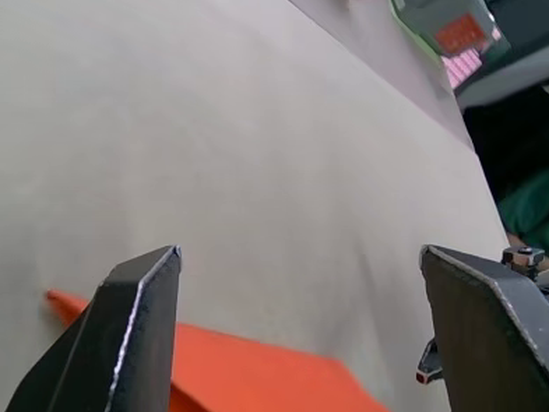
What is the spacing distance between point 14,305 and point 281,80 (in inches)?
8.72

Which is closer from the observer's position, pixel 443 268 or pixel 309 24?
pixel 443 268

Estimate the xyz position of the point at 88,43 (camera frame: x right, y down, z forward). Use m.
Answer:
(-0.065, -0.056, 0.191)

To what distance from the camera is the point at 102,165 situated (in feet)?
0.565

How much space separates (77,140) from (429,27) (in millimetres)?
622

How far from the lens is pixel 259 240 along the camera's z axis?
0.229 m

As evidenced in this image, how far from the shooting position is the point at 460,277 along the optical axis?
0.277 feet

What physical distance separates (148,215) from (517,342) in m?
0.135

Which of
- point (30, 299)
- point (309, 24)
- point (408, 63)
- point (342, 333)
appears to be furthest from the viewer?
point (408, 63)

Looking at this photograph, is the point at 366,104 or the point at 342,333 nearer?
the point at 342,333

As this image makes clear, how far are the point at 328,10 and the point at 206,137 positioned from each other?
0.856ft

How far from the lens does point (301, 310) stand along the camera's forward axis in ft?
0.774

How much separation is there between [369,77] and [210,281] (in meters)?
0.323

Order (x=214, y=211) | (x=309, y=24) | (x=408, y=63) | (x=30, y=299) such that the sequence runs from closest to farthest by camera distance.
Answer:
(x=30, y=299) → (x=214, y=211) → (x=309, y=24) → (x=408, y=63)

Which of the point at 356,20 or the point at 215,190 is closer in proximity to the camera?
the point at 215,190

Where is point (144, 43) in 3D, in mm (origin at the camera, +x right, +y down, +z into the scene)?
(-52, -64, 219)

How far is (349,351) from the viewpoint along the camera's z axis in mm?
259

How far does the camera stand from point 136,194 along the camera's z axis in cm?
18.0

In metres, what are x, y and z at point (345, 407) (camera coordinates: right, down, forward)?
(0.027, 0.075, 0.205)

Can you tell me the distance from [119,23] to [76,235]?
0.097 metres

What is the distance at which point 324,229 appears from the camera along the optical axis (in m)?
0.286

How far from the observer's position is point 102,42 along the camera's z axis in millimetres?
197

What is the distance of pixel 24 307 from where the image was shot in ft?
0.430
